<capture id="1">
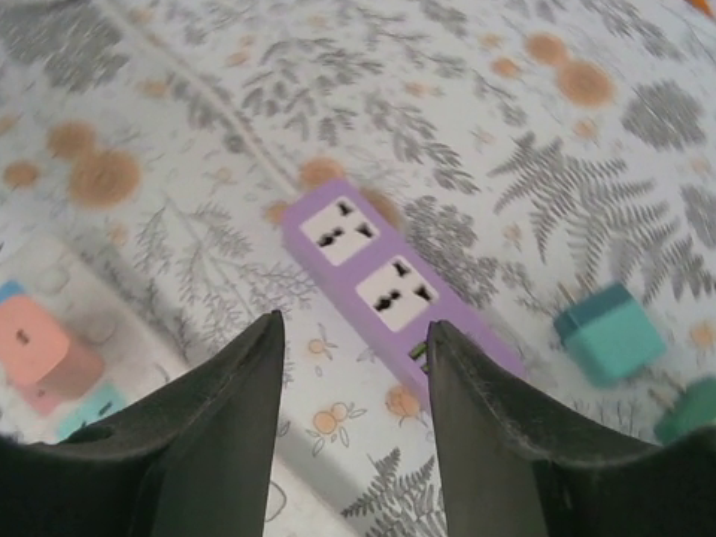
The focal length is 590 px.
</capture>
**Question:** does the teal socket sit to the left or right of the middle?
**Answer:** Right.

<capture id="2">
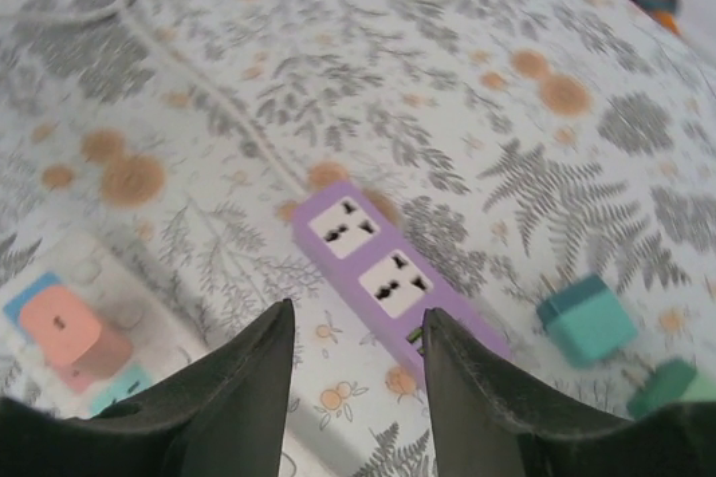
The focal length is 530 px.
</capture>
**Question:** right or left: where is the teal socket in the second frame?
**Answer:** Right.

